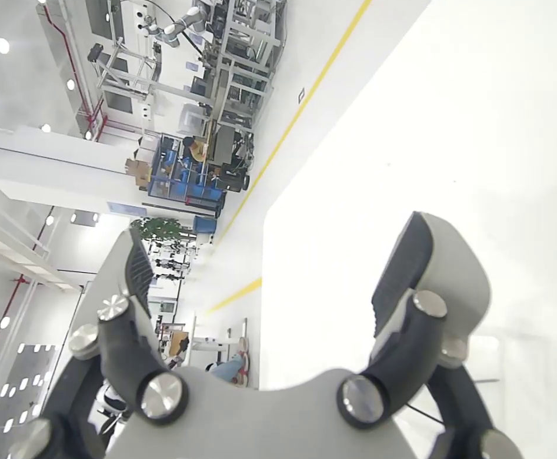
The camera sees the spot at pixel (164, 200) at a depth of 5.4 meters.
The distance separating the spot at pixel (13, 49) and the spot at pixel (34, 275) is roughly 4.5 meters.
The distance from the camera to the spot at pixel (34, 275) is 5.7 meters.
In this photo, of the spot at pixel (292, 303) and the spot at pixel (13, 49), the more distant one is the spot at pixel (13, 49).
Judging by eye, the spot at pixel (136, 74) is 4.0 meters from the camera.
Seen from the camera, the spot at pixel (389, 27) lies at a depth of 1.5 meters.
Measured in 3D, the distance from the spot at pixel (136, 74) to the spot at pixel (292, 303) is 5.0 meters.
